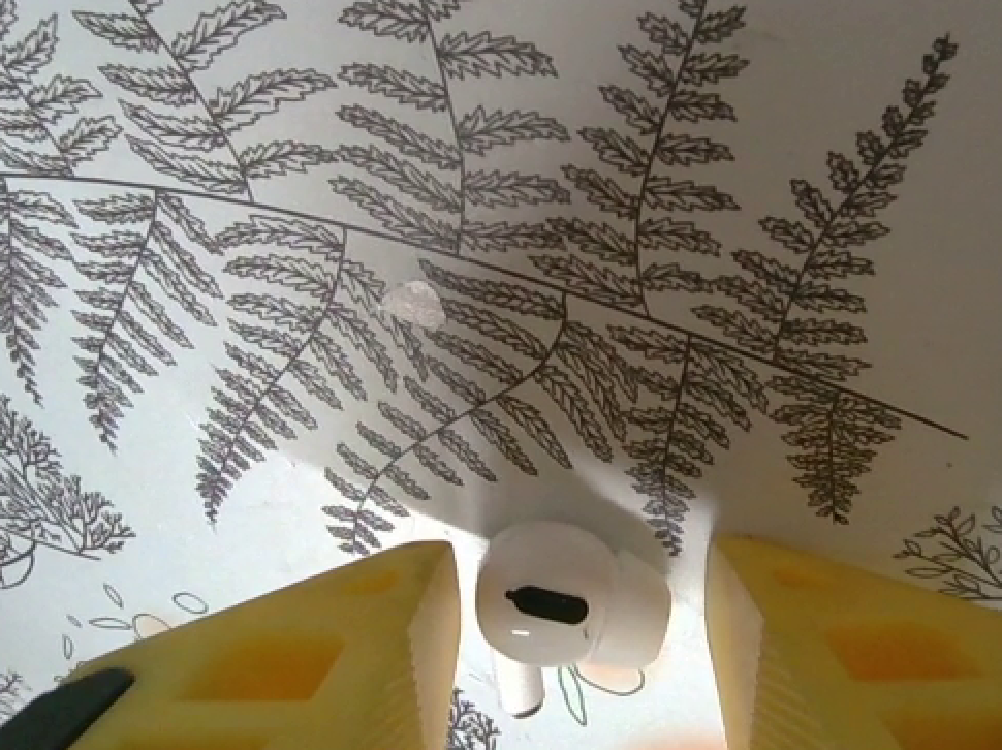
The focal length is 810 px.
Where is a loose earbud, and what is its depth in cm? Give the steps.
Position in the image: (565, 602)
Opposite edges: (484, 635), (650, 567)
Span in the image = sqrt((650 - 484)**2 + (635 - 567)**2) = 179 px
True span ~ 2.1 cm
Distance = focal length * true span / span in the image = 810 * 2.1 / 179 = 9.5 cm
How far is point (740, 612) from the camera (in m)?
0.08
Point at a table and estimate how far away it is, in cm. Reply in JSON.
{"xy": [879, 44], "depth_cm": 6.4}
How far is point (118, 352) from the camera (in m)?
0.11
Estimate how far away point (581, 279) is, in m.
0.08
